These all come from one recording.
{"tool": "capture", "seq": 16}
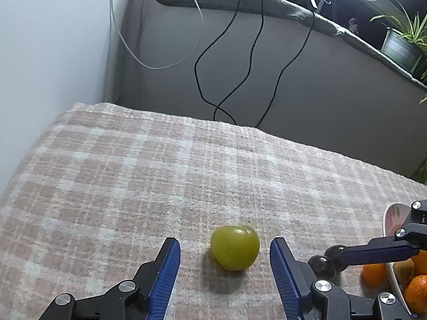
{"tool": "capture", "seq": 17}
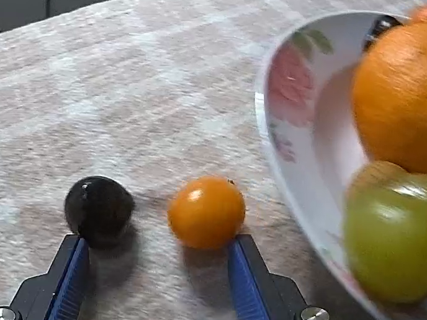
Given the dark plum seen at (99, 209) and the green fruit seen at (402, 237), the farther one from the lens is the dark plum.
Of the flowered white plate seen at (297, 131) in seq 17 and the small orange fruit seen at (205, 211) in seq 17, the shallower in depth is the small orange fruit.
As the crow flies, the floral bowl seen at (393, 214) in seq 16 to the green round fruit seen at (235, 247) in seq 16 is 20.4cm.
